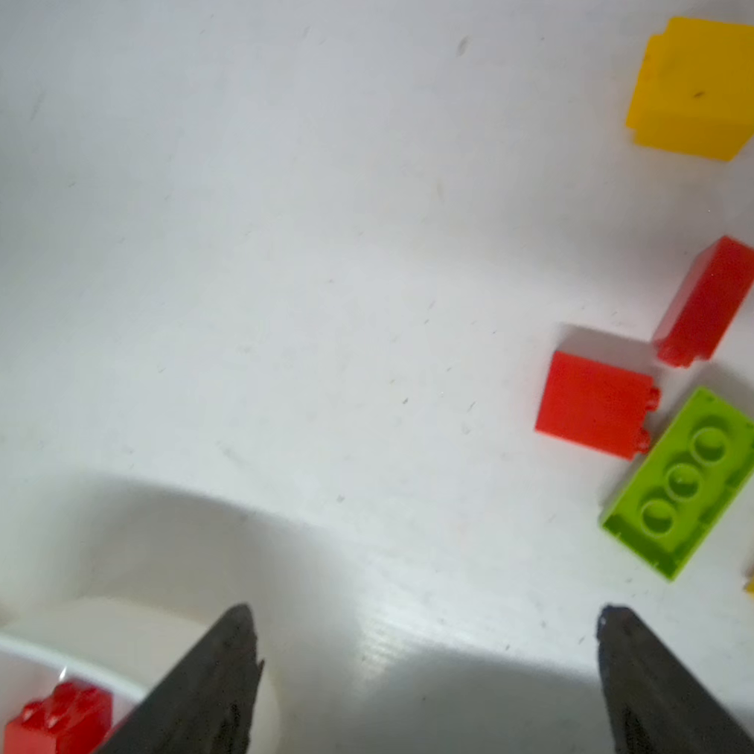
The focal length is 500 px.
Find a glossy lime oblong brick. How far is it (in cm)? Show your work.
Pixel: (703, 459)
Endpoints: (635, 551), (739, 411)
Apparent size = √((739 - 635)² + (551 - 411)²) = 174 px
Physical size ≈ 6.4 cm
Depth = focal length × physical size / apparent size = 500 × 6.4 / 174 = 18.4 cm
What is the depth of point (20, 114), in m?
0.295
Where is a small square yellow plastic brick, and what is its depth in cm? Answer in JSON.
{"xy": [708, 65], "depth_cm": 17.3}
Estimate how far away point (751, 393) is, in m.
0.194
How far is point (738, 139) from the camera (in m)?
0.180
